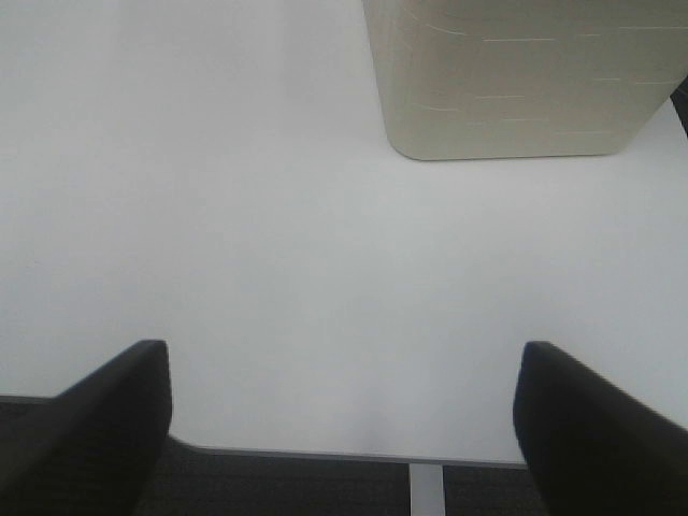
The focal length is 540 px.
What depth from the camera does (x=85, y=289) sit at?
1.263 ft

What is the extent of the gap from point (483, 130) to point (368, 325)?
0.576ft

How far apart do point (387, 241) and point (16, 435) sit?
34.7 centimetres

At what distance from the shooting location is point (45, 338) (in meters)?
0.36

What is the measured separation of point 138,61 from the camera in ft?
1.68

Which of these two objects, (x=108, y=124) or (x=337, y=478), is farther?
(x=108, y=124)

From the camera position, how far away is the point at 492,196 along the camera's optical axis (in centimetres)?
44.0

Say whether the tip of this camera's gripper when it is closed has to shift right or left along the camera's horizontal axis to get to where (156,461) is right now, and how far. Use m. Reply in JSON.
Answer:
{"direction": "left", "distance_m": 0.039}

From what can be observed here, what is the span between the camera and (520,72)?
0.36 meters

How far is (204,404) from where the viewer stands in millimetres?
343

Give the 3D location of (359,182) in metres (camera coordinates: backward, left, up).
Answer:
(-0.445, -0.013, 0.048)

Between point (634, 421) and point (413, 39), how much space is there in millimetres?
304

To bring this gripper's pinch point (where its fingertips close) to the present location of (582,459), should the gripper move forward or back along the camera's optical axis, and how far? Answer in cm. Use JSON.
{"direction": "back", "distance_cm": 2.7}

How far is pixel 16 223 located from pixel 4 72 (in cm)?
17.6

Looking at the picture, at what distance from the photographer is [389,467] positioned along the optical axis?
13.32 inches

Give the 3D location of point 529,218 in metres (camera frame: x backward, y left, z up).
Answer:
(-0.429, -0.147, 0.017)

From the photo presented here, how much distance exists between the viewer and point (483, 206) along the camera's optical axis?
43.4 cm

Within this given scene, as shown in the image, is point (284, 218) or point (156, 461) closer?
point (156, 461)

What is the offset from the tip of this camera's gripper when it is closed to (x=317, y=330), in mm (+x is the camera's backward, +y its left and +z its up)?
(-252, 19, -32)

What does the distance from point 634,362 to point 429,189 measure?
0.19 meters

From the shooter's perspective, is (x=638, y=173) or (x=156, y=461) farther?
(x=638, y=173)

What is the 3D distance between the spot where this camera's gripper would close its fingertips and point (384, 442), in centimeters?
23.4

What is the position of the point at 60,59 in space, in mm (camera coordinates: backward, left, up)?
(-510, 266, 169)

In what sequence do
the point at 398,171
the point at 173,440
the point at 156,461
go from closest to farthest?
1. the point at 156,461
2. the point at 173,440
3. the point at 398,171

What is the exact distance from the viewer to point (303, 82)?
506 mm

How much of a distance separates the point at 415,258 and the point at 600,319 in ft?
0.45

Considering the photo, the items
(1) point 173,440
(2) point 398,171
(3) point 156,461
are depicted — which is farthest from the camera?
(2) point 398,171
